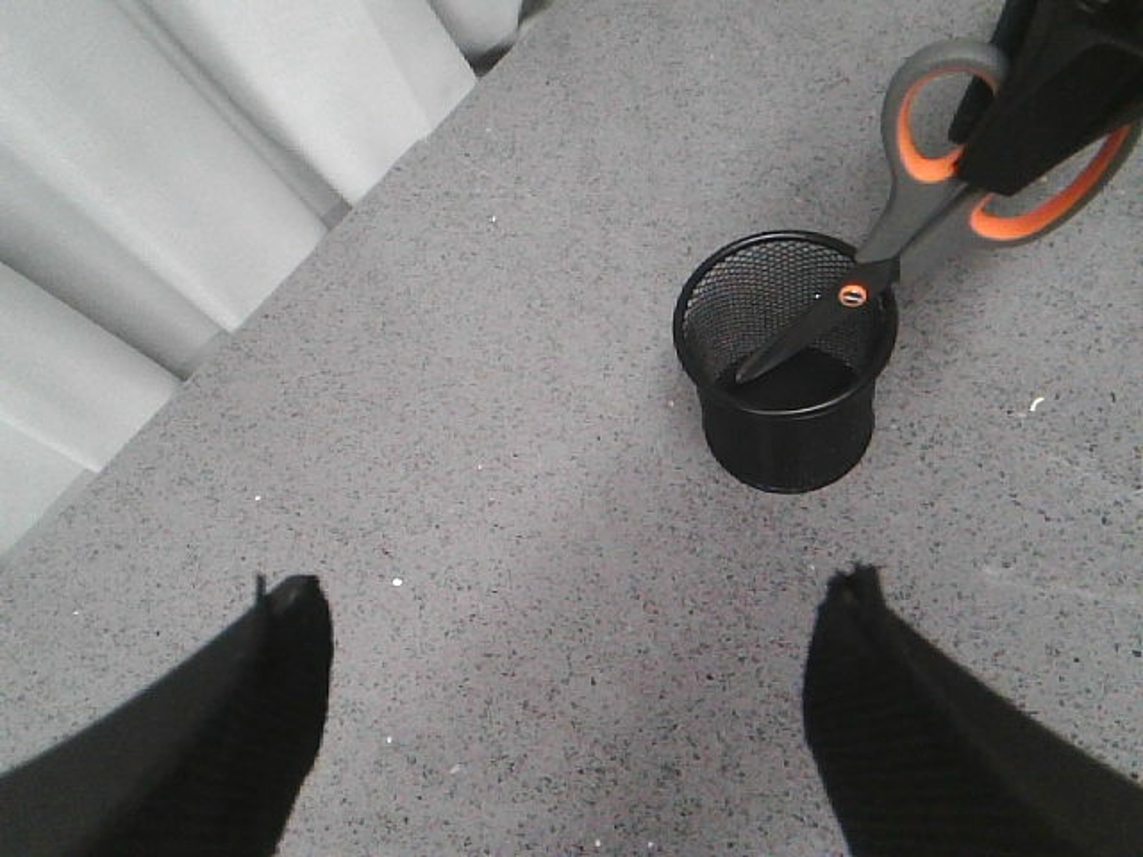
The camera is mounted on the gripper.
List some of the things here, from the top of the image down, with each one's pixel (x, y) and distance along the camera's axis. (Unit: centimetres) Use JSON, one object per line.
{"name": "white curtain", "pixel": [166, 165], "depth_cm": 46.0}
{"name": "black mesh pen holder", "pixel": [799, 427], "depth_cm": 35.2}

